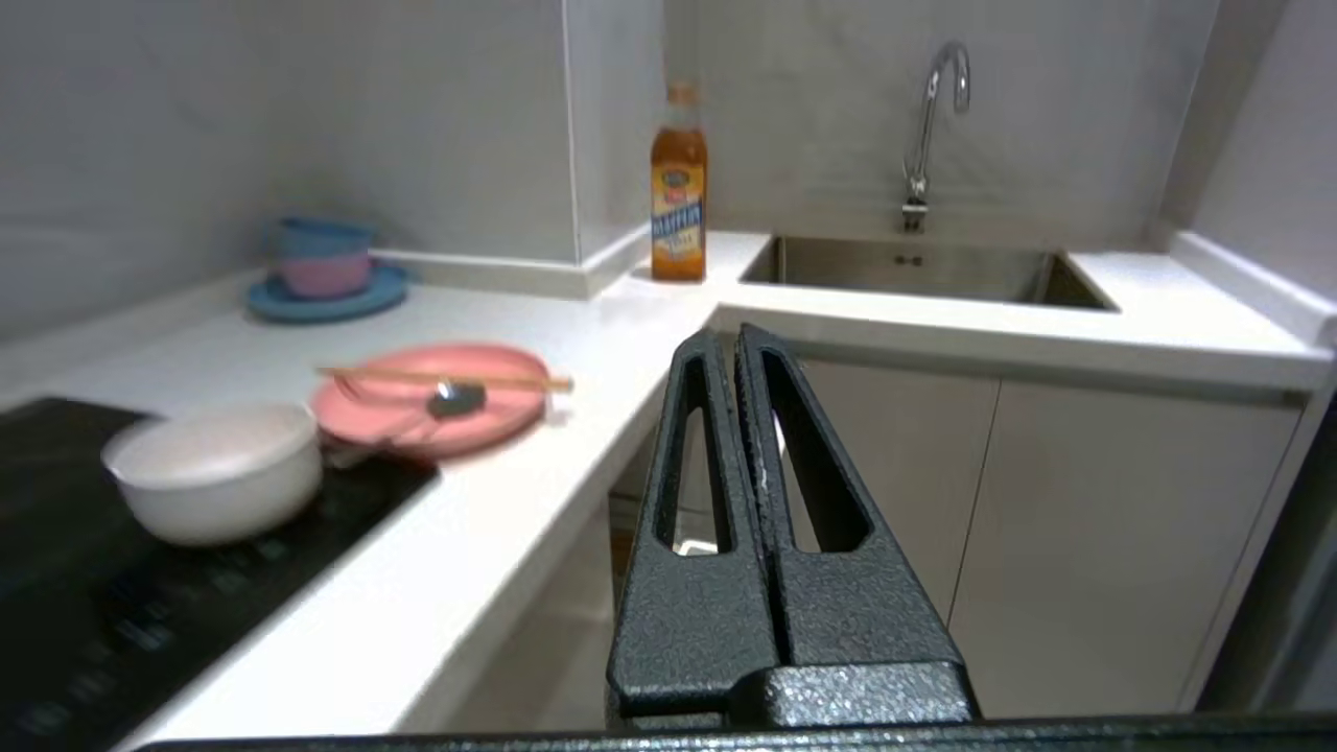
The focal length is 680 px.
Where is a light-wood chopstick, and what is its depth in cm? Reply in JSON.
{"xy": [382, 374], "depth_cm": 59.7}
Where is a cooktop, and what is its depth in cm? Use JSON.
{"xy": [127, 609], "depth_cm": 37.5}
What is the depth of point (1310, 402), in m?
0.729
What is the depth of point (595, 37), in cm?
85.8
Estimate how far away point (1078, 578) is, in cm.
88.9
